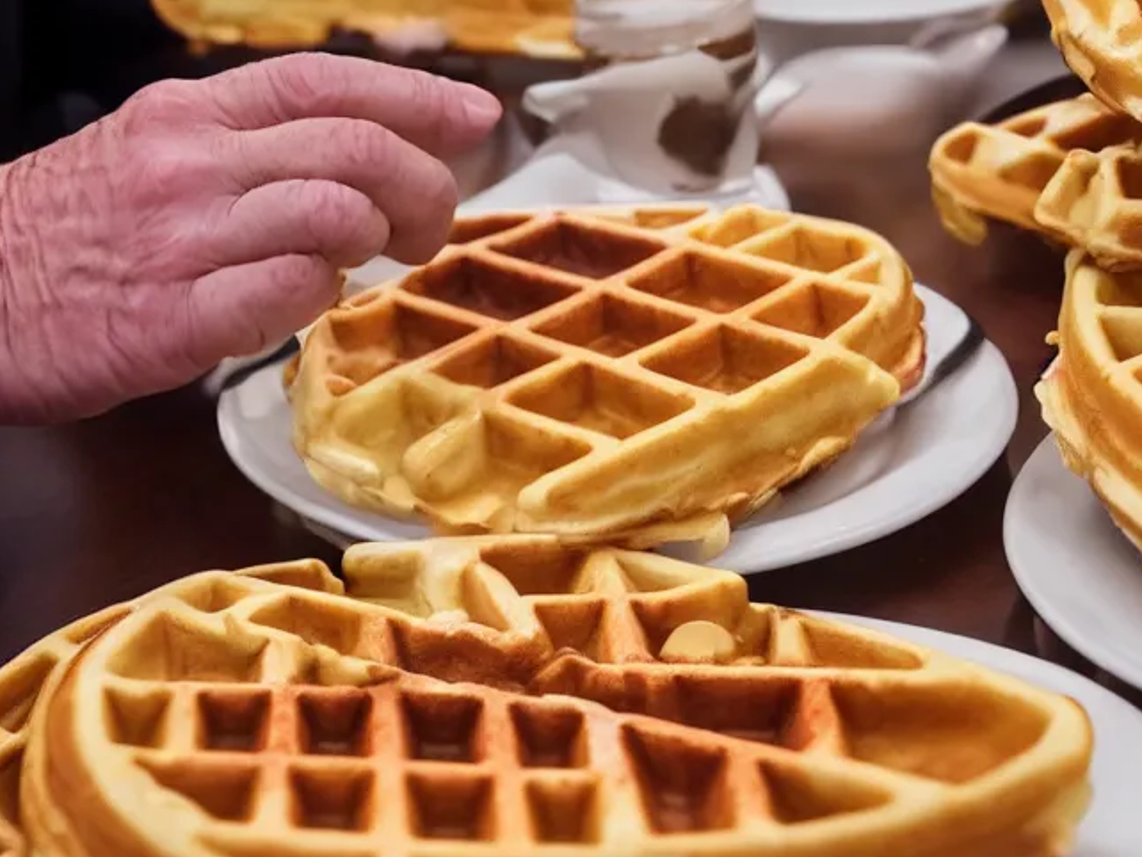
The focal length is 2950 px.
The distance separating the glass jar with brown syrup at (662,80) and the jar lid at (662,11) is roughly 3 cm.
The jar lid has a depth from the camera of 116 cm.
